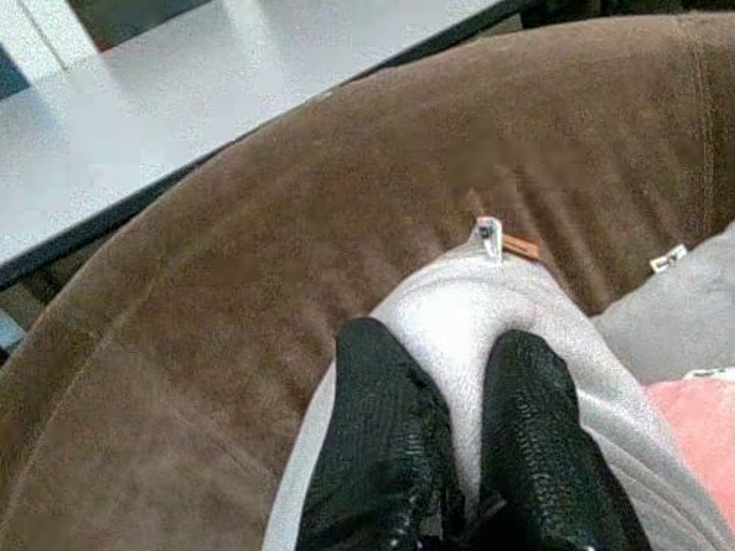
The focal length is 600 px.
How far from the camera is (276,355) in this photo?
0.411 meters

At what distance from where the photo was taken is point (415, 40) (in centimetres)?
60.7

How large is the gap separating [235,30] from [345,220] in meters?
0.581

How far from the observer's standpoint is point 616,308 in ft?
1.373

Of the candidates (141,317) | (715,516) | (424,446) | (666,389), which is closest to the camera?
(424,446)

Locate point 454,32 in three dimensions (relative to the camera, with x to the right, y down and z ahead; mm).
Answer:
(86, -237, 590)

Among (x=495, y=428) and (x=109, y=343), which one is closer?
(x=495, y=428)

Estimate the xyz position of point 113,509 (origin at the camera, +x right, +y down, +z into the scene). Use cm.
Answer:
(-14.6, 13.5, 34.7)

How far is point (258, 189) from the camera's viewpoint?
44.5 cm

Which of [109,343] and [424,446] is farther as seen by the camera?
[109,343]

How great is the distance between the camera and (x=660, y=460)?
11.8 cm

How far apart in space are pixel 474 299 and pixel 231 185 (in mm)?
382

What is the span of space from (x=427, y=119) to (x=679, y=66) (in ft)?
0.640

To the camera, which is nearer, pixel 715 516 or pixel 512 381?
pixel 512 381

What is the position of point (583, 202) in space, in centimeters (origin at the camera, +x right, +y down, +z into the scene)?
(16.5, -5.5, 45.0)

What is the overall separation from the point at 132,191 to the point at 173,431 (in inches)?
9.52

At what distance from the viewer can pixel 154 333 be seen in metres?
0.398

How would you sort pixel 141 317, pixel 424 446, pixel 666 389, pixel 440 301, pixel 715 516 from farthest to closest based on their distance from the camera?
pixel 141 317 → pixel 666 389 → pixel 715 516 → pixel 440 301 → pixel 424 446

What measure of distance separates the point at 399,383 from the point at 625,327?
369mm

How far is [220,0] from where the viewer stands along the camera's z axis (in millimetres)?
1089

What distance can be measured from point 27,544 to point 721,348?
40.3 cm

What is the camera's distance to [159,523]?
1.165 feet

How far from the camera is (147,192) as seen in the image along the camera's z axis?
51.3 centimetres
